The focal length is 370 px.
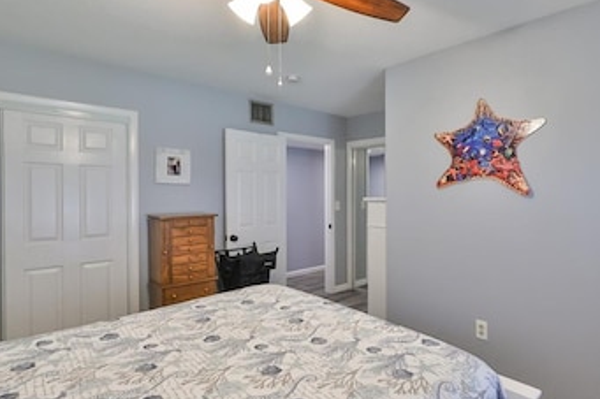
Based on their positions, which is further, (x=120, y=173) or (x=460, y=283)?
(x=120, y=173)

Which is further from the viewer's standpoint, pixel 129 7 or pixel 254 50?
pixel 254 50

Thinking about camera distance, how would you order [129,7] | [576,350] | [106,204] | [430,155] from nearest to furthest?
1. [576,350]
2. [129,7]
3. [430,155]
4. [106,204]

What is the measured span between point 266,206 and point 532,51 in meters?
2.78

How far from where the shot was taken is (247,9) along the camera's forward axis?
4.74 feet

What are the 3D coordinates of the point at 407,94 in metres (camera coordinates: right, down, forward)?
(0.86, -0.81, 2.73)

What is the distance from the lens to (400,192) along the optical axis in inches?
110

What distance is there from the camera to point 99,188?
10.3ft

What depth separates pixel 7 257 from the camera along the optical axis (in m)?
2.88

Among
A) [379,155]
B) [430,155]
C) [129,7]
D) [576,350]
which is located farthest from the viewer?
[379,155]

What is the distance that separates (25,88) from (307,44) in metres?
1.96

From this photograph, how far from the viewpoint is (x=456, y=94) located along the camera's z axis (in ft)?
7.79

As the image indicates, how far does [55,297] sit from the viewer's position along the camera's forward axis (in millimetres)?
3014

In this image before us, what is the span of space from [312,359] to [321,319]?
0.35 m

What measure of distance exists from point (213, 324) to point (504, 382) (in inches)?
46.6

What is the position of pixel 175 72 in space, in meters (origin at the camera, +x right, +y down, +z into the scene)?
(-0.95, -1.05, 3.25)

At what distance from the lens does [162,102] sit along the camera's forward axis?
338cm

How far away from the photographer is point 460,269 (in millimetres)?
2394

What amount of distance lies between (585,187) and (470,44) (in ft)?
3.82

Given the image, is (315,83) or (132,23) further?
(315,83)

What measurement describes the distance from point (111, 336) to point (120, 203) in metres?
1.82

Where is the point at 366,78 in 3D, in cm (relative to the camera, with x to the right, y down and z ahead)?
(63, -106, 314)

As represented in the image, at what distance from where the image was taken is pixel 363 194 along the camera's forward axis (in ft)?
15.8
